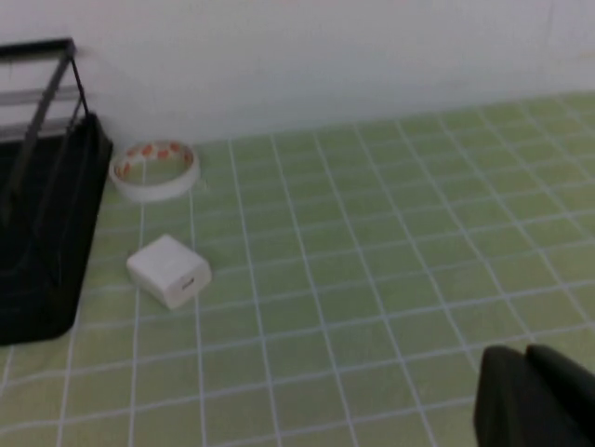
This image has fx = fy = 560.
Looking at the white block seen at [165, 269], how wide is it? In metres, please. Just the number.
0.060
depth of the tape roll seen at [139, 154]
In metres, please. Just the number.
0.623
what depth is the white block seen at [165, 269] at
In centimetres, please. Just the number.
45.9
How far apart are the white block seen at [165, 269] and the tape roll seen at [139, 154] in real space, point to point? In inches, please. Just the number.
8.3
